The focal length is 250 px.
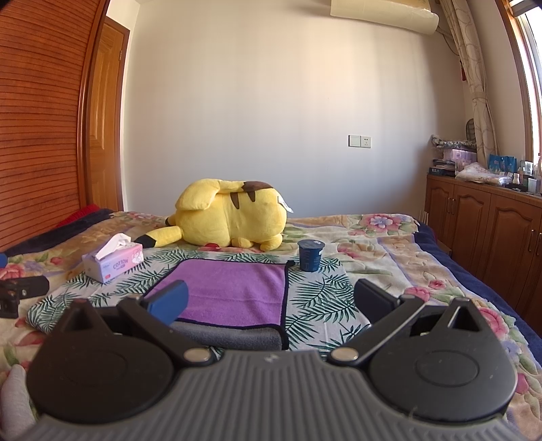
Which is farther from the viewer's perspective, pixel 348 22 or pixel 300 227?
pixel 348 22

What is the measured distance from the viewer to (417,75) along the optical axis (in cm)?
147.8

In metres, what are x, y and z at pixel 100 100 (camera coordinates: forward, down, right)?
(1.431, -0.941, -1.325)

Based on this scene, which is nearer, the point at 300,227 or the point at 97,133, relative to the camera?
the point at 300,227

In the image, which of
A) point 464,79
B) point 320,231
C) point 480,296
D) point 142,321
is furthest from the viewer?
point 464,79

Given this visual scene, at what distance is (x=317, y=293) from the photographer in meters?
0.508

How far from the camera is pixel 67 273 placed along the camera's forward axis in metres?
0.518

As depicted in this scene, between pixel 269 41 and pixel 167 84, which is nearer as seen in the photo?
pixel 269 41

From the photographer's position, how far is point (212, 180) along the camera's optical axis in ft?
2.737

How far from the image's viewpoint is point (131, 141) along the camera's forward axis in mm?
1798

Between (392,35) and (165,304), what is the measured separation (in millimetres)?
2245

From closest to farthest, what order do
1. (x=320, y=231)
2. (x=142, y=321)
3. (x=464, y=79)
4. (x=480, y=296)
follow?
(x=142, y=321) < (x=480, y=296) < (x=320, y=231) < (x=464, y=79)

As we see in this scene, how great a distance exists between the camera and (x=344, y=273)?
0.604m

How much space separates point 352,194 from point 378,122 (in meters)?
0.577

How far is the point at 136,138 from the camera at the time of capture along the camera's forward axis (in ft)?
5.876

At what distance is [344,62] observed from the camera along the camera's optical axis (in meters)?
1.530

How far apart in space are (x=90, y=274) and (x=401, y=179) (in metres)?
1.927

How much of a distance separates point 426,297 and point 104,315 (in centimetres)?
61.3

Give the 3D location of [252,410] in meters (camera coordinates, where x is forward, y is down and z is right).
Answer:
(0.039, 0.037, -0.004)

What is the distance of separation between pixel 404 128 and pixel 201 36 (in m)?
1.743

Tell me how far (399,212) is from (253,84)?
145.5 centimetres

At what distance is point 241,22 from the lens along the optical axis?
1492mm

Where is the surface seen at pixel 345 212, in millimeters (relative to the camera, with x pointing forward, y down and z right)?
(1812, -75, 544)
